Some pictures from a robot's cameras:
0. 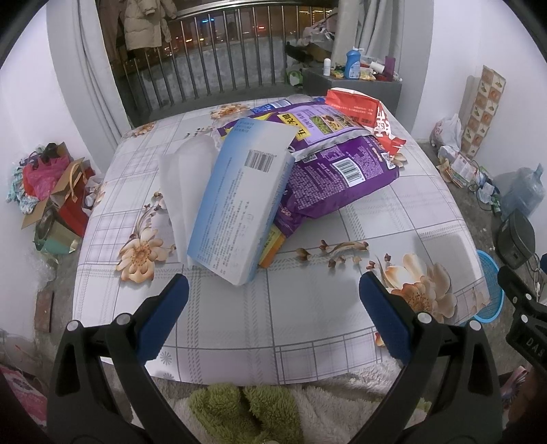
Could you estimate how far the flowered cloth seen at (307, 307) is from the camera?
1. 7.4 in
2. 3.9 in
1.
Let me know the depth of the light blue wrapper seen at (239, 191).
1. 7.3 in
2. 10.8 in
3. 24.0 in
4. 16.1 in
1.
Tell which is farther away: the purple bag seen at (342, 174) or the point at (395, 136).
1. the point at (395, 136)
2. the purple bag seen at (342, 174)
1.
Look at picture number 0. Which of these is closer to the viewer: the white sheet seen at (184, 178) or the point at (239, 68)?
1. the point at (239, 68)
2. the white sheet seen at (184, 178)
2.
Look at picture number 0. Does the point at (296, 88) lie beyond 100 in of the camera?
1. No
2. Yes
1.
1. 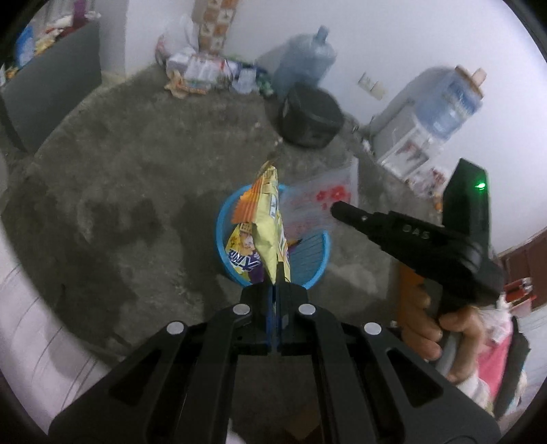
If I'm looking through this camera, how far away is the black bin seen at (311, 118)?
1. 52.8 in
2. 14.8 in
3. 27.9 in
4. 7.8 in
3.
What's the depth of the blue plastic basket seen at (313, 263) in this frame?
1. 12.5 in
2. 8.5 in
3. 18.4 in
3.
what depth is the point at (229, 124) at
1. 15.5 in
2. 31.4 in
2.
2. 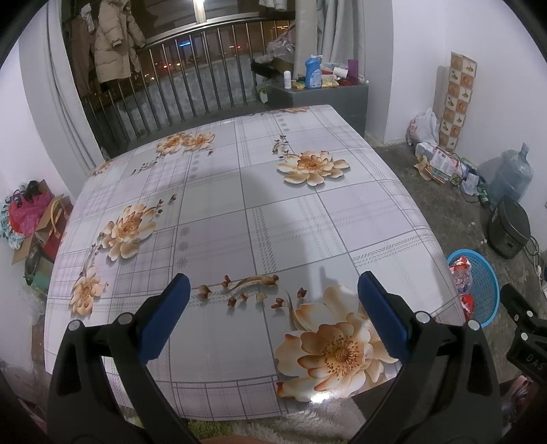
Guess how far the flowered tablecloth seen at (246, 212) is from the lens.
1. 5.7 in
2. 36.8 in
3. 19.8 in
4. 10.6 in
4.
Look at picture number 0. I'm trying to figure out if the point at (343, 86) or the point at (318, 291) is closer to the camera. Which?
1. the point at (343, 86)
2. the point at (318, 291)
2.
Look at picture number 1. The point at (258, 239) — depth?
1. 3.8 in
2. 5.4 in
1.
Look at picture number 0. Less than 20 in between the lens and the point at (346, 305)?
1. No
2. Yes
2.
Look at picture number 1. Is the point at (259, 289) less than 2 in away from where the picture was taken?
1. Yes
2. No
2.
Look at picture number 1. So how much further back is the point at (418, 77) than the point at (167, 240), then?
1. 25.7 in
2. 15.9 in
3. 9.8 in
3.
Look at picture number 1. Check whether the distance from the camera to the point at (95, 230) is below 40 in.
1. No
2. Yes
2.
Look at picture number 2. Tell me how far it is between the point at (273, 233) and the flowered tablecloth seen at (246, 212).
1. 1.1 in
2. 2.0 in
2.
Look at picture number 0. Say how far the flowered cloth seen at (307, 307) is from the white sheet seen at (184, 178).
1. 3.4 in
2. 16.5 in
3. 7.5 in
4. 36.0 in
3.
